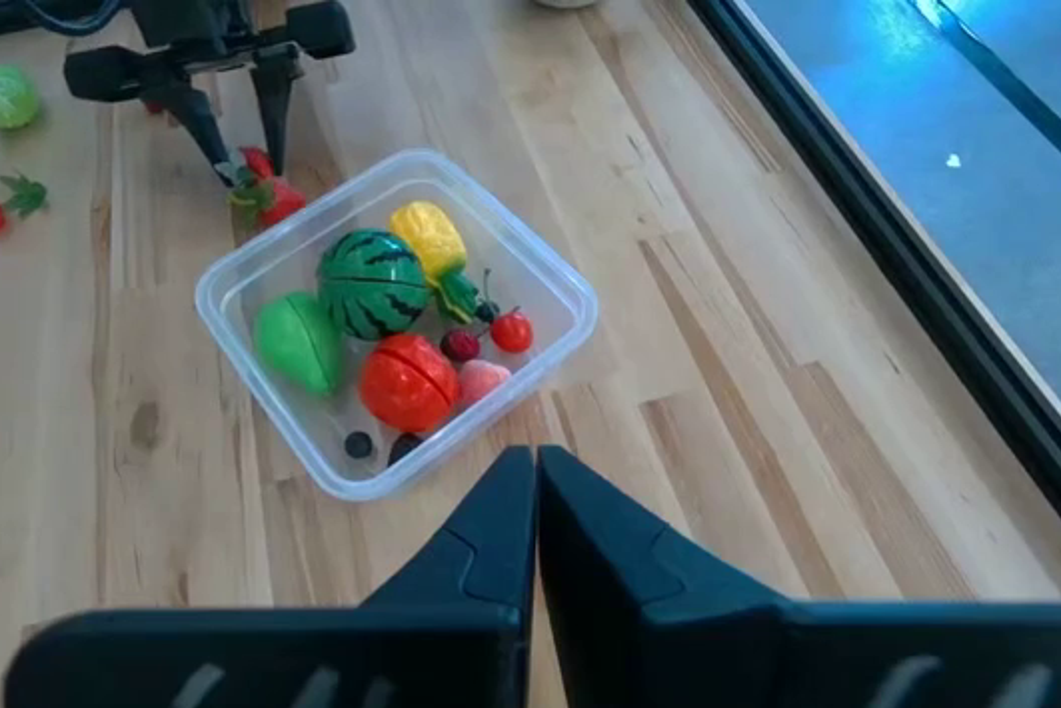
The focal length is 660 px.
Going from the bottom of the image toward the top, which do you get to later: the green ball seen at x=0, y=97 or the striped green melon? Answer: the green ball
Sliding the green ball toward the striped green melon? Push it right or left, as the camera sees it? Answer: right
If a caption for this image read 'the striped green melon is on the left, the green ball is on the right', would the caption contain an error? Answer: yes
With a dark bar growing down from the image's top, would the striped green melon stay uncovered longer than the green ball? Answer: yes
